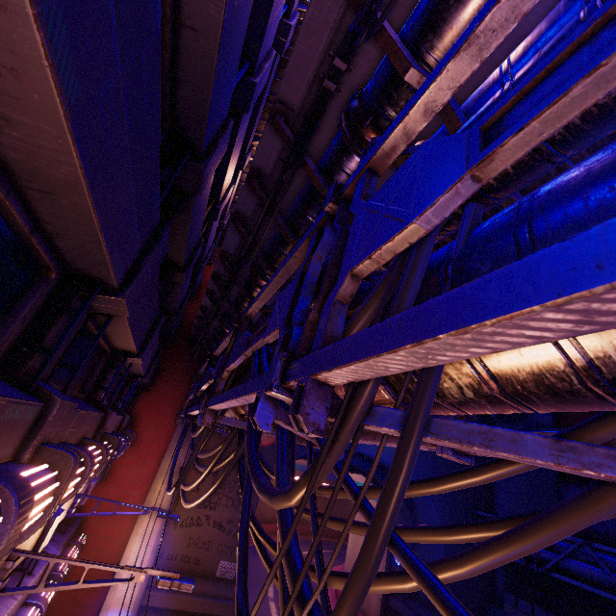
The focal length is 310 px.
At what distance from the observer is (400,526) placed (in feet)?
9.49

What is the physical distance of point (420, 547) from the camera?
21609 mm

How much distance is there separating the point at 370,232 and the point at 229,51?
4.39 metres

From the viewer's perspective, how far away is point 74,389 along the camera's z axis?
7.20 meters

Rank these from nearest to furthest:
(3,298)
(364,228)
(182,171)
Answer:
(364,228)
(3,298)
(182,171)

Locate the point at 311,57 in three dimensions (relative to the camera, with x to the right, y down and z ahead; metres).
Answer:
(0.05, -3.47, 4.27)

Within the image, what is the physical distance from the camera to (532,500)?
71.9ft

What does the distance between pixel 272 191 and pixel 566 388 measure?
457cm

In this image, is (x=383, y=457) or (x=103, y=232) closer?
(x=103, y=232)

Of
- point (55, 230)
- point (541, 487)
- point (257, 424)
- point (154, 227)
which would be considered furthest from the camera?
point (541, 487)

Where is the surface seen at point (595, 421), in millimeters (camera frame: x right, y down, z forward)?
(1652, 650, 1771)

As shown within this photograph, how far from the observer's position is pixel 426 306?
125cm

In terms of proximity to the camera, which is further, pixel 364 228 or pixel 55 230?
pixel 55 230

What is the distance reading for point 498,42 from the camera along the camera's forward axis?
2.01 metres

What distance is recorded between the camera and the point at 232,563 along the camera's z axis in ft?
49.7

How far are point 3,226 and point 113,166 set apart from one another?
1.21 meters

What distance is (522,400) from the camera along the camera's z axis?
183 centimetres

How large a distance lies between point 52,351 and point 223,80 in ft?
15.6

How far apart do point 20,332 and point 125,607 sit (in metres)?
12.6

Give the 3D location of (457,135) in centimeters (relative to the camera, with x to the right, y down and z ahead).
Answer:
(88, -102, 181)

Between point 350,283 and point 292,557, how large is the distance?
251 cm

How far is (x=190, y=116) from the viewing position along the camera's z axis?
200 inches

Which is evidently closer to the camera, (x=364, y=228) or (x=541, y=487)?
(x=364, y=228)
